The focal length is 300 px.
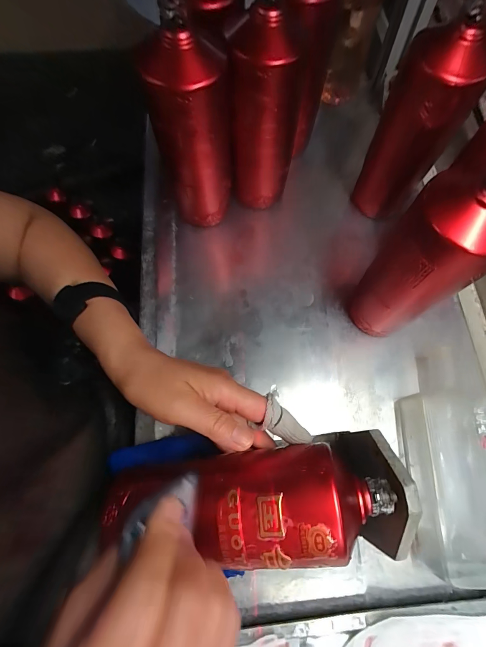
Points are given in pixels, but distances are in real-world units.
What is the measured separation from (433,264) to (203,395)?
0.709 feet

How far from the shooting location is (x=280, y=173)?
1.303ft

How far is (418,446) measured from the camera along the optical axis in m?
0.31

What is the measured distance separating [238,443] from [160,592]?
9.3 centimetres

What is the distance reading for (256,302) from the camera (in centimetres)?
39.0

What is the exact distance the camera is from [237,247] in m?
0.42

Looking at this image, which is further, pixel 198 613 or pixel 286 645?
pixel 286 645

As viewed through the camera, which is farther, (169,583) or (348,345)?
(348,345)

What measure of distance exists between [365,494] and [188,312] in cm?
27.9

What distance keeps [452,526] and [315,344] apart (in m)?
0.23

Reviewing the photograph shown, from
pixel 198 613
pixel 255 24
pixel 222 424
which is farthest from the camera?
pixel 255 24

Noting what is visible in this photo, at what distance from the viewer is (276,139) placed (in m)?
0.36

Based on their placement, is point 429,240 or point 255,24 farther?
point 255,24

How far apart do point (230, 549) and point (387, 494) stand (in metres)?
0.12

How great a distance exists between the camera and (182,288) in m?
0.40

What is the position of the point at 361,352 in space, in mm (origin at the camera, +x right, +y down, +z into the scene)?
(151, 39, 373)

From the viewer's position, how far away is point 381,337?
37.6 cm

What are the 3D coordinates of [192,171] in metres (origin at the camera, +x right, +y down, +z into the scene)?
(-0.055, -0.170, 0.361)

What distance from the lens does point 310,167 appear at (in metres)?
0.53

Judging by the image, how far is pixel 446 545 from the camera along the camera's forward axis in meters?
0.26

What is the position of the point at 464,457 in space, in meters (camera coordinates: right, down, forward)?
(0.224, 0.136, 0.285)

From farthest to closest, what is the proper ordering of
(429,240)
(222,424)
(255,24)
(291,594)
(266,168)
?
(266,168), (255,24), (291,594), (429,240), (222,424)
